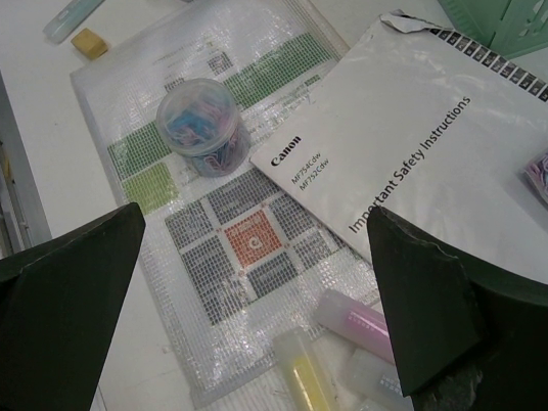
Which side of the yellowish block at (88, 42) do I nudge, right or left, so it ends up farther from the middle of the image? Right.
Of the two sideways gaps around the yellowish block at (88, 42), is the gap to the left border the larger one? No.
